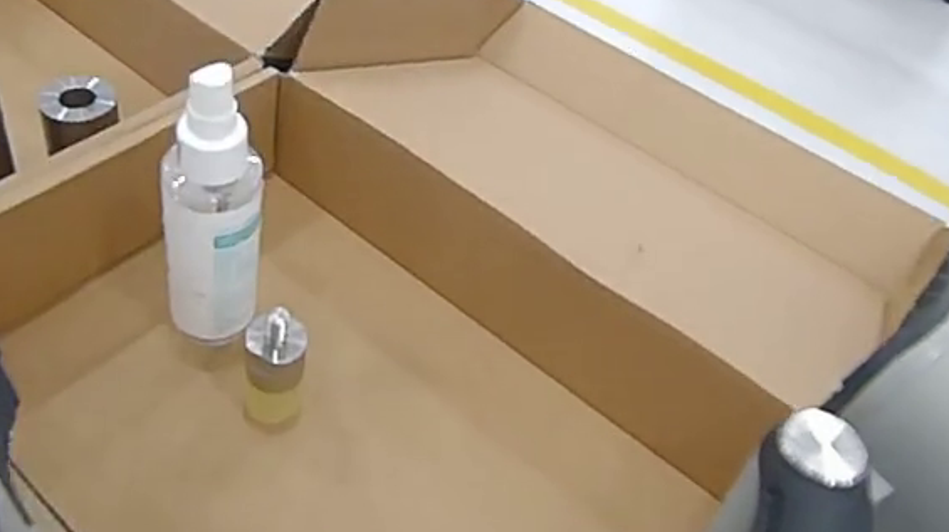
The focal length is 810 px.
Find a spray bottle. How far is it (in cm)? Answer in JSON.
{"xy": [210, 213], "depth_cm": 31.2}
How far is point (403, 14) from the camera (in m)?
0.48
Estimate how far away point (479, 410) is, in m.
0.36
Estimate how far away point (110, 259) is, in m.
0.39
